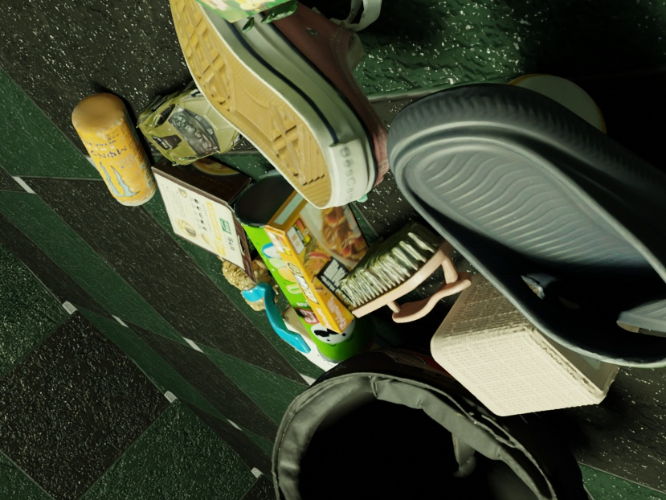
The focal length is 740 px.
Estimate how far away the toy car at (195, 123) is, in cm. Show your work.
Opposite edges: (157, 98), (210, 155)
Real size across the view ≈ 7.3 cm
Size in pixels = √((210 - 157)² + (155 - 98)²) = 78 px
Distance = focal length · real size / size in pixels = 740 · 7.3 / 78 = 69.3 cm
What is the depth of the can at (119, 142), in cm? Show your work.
Opposite edges: (89, 95), (144, 204)
Real size across the view ≈ 13.9 cm
Size in pixels = √((144 - 89)² + (204 - 95)²) = 122 px
Distance = focal length · real size / size in pixels = 740 · 13.9 / 122 = 84.3 cm
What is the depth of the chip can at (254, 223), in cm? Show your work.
Opposite edges: (252, 183), (352, 355)
Real size across the view ≈ 20.2 cm
Size in pixels = √((352 - 252)² + (355 - 183)²) = 199 px
Distance = focal length · real size / size in pixels = 740 · 20.2 / 199 = 75.1 cm
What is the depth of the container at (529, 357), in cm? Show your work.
Opposite edges: (451, 306), (599, 403)
Real size across the view ≈ 12.9 cm
Size in pixels = √((599 - 451)² + (403 - 306)²) = 177 px
Distance = focal length · real size / size in pixels = 740 · 12.9 / 177 = 53.9 cm
